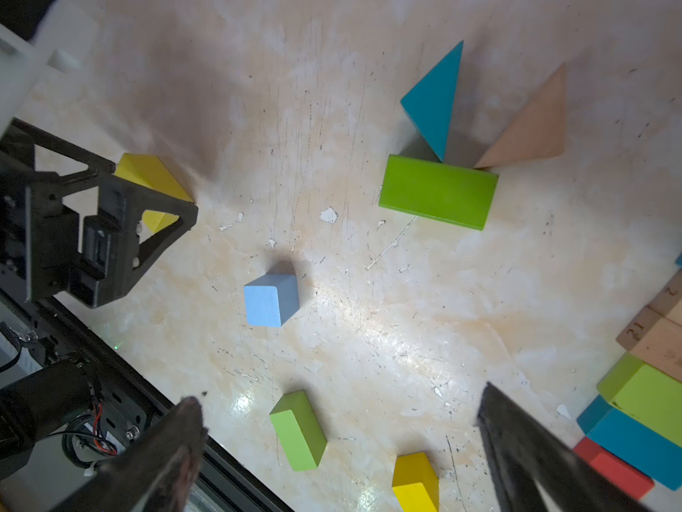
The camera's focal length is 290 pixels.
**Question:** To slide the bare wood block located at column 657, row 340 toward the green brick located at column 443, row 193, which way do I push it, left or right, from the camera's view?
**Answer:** left

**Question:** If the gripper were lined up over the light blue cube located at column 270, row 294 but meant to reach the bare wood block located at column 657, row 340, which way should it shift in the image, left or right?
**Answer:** right

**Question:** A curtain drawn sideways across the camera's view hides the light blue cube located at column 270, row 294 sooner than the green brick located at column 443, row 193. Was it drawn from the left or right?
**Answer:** left

